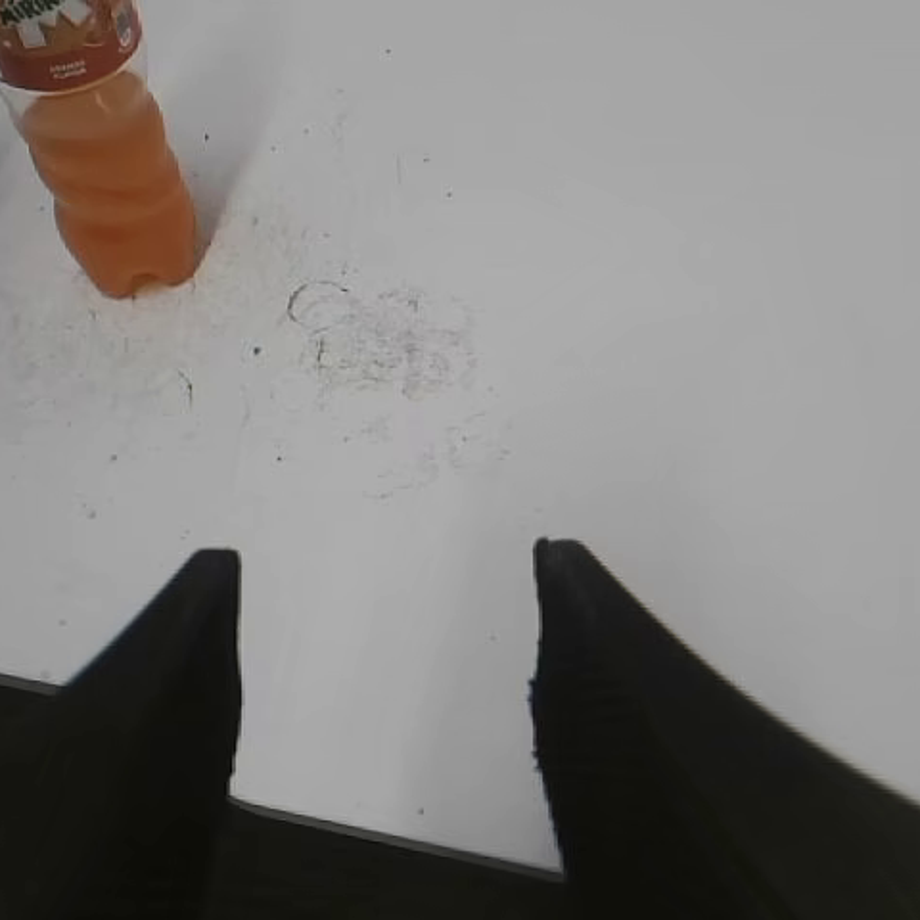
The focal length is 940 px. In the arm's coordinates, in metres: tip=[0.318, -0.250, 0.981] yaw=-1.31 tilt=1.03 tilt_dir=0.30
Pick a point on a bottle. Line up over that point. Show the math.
Bottle: at (68, 58)
Spot straight below the gripper: (421, 887)
Offset right in the picture: about -0.107 m
Offset up in the picture: about 0.232 m
Picture right, in the arm's axes = (cos(yaw), sin(yaw)) = (cos(-1.31), sin(-1.31)) = (0.258, -0.966)
Picture up, in the arm's axes = (-sin(yaw), cos(yaw)) = (0.966, 0.258)
Move = offset right * picture right + offset up * picture up = -0.107 * (0.258, -0.966) + 0.232 * (0.966, 0.258) = (0.197, 0.163) m
Target = tip + move = (0.318, -0.250) + (0.197, 0.163) = (0.515, -0.087) m
Length of the move = sqrt(0.197^2 + 0.163^2) = 0.256 m
Lined up already (within 0.02 m)? 0.256 >= 0.02, so no
